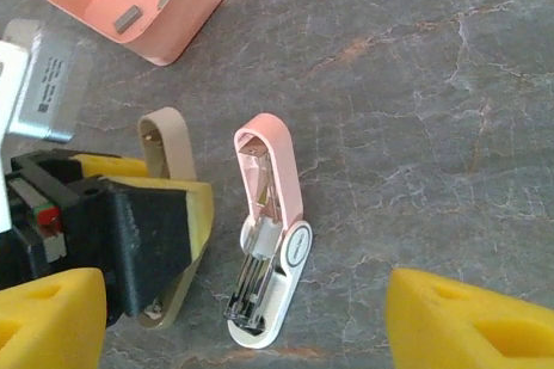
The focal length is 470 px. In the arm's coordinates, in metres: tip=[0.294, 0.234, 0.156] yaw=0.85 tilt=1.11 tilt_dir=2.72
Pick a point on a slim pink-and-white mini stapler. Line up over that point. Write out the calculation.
Slim pink-and-white mini stapler: pixel (276, 235)
Spot straight below the gripper: (416, 356)
Error right in the image ≈ -0.052 m
Error up in the image ≈ 0.054 m
Image right, in the arm's axes = (cos(yaw), sin(yaw)) = (cos(0.85), sin(0.85)) = (0.660, 0.751)
Image up, in the arm's axes = (-sin(yaw), cos(yaw)) = (-0.751, 0.660)
Move = error right × image right + error up × image up = -0.052 × (0.660, 0.751) + 0.054 × (-0.751, 0.660) = (-0.075, -0.003) m
Target = tip + move = (0.294, 0.234) + (-0.075, -0.003) = (0.219, 0.231) m
Distance to move = √((-0.075)² + (-0.003)²) = 0.075 m
Already lined up (within 0.02 m)? 0.075 ≥ 0.02, so no
